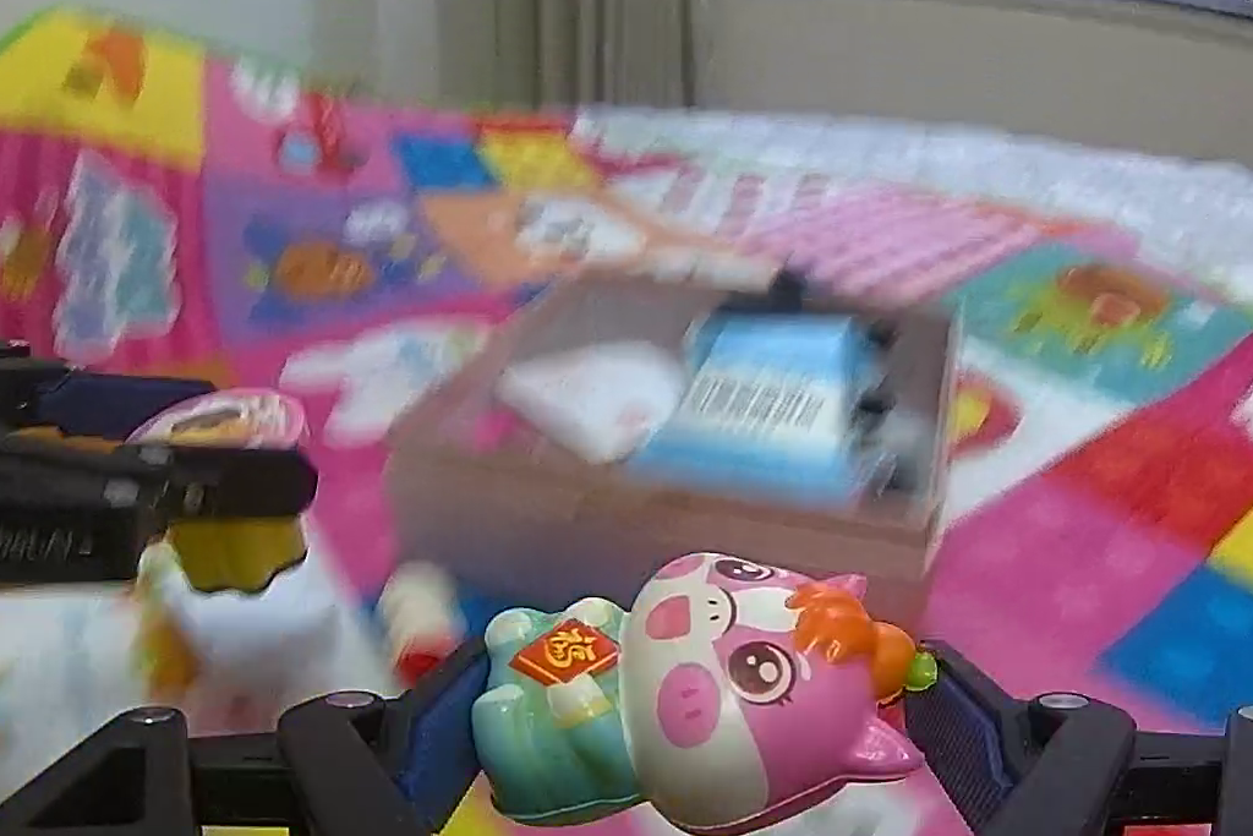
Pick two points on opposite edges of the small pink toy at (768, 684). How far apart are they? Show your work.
Physical size ≈ 3.5 cm
Opposite edges: (762, 564), (776, 820)
Size in pixels = √((776 − 762)² + (820 − 564)²) = 256 px
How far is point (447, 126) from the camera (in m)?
0.826
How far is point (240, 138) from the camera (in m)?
0.637
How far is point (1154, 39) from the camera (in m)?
1.818
